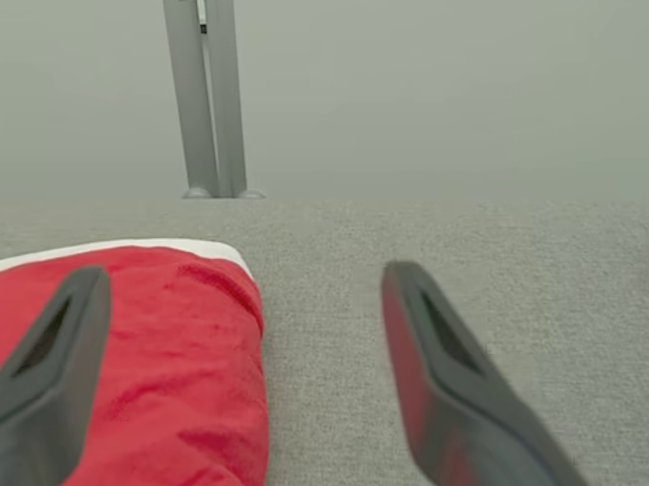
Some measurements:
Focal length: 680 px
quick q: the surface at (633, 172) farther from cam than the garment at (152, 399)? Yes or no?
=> Yes.
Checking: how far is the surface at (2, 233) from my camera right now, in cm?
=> 44.8 centimeters.
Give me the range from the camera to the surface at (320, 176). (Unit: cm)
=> 82.4 centimeters.
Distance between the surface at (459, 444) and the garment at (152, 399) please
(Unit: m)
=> 0.183 meters.
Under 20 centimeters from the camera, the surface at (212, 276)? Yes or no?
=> No.
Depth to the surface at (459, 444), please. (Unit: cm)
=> 8.1 centimeters.
